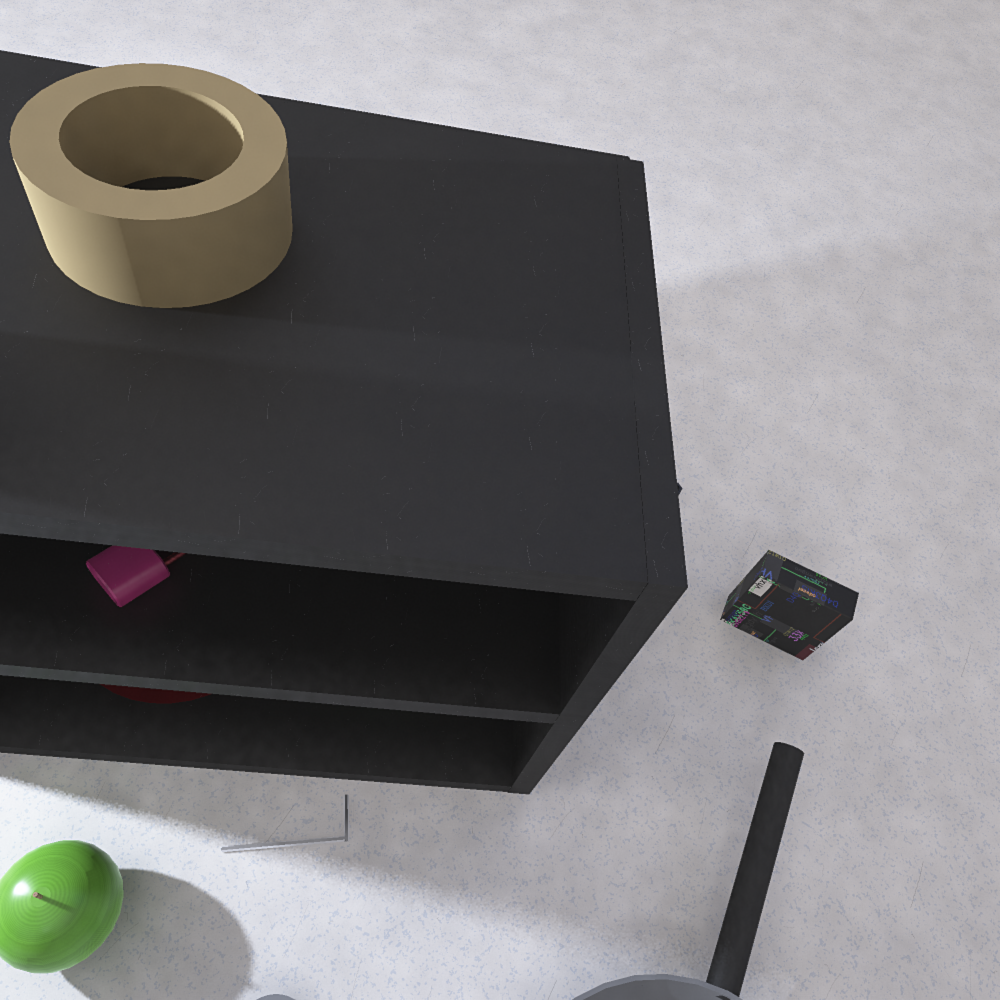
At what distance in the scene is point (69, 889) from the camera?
18.72 inches

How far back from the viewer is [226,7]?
44.80 inches

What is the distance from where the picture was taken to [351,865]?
56.6 centimetres

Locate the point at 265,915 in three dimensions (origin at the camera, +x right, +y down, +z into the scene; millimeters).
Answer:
(-157, 278, 541)

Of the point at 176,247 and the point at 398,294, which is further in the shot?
the point at 398,294

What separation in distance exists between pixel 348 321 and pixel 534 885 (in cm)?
42.1

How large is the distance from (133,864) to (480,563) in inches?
15.59

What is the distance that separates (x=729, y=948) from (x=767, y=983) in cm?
6.7

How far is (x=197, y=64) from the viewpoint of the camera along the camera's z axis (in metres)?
1.05

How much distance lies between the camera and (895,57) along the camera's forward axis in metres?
1.38

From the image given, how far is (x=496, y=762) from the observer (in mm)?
604

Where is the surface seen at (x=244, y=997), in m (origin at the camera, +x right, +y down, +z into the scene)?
(-0.162, 0.316, 0.515)

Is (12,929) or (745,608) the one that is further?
(745,608)

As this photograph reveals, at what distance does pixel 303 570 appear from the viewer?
48.5cm

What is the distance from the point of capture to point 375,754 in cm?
59.3

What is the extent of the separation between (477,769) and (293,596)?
216 millimetres

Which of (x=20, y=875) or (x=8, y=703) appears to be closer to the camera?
(x=20, y=875)

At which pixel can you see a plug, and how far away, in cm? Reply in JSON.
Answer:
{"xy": [129, 571], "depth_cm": 44.7}

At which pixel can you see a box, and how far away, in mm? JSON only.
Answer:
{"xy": [789, 605], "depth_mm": 662}
